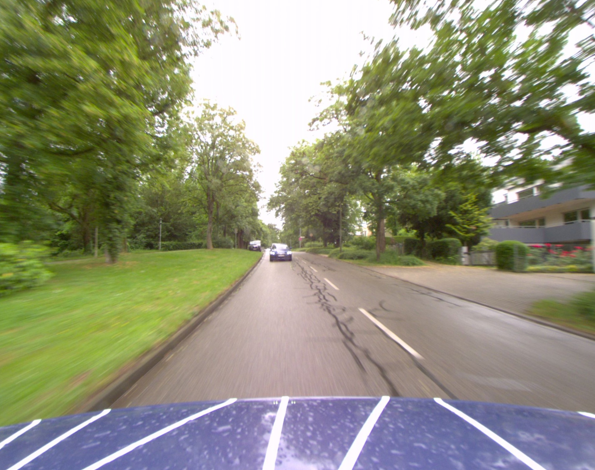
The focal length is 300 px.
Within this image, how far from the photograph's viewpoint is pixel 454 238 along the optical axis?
22.0 meters

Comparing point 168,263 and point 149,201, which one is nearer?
point 168,263

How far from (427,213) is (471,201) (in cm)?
417

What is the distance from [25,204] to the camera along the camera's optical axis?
9211 mm

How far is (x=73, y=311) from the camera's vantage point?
20.6 ft

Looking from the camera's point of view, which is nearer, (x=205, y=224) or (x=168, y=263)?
(x=168, y=263)

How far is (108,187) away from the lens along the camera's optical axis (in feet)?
43.8

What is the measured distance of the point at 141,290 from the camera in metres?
8.93

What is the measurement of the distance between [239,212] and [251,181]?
8833 millimetres

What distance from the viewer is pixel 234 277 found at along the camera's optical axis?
12.4m

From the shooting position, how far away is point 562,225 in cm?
2389

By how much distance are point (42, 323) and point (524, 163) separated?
12674mm

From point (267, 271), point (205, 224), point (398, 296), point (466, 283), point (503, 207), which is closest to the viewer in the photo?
point (398, 296)

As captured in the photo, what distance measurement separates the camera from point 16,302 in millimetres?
6895

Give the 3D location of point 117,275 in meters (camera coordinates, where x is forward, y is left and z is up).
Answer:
(12.28, 7.73, -1.73)

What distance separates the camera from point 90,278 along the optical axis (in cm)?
1131

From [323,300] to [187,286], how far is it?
15.7 ft

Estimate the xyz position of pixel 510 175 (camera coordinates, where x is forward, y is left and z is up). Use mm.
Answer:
(9071, -6190, 1702)

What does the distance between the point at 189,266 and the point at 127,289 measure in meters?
7.42

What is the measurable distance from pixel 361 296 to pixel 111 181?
1285 cm

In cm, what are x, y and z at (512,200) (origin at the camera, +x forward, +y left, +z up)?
(2946, -2034, 324)

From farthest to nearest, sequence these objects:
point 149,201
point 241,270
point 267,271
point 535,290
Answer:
point 149,201
point 267,271
point 241,270
point 535,290
